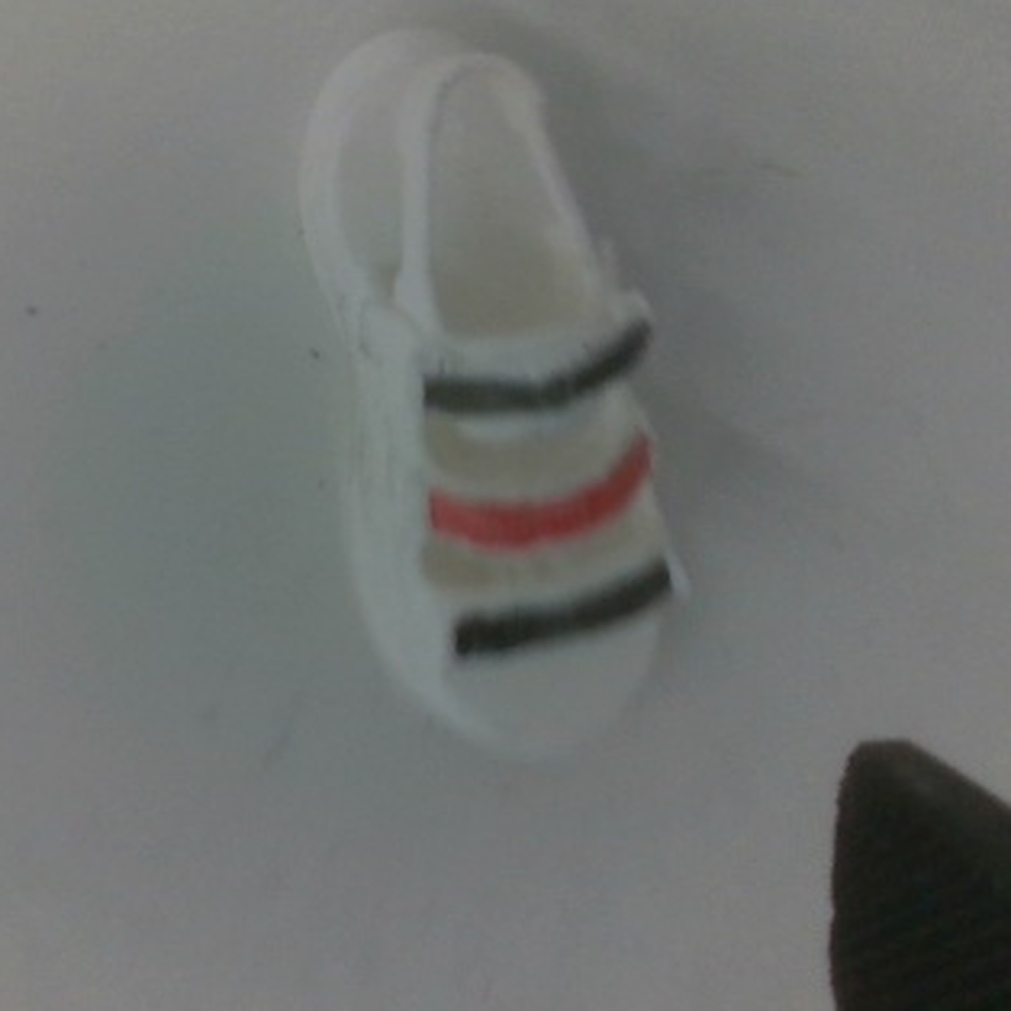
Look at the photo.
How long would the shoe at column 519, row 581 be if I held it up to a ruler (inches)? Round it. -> Roughly 5in.
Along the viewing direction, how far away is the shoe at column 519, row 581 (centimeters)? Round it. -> Roughly 25cm.
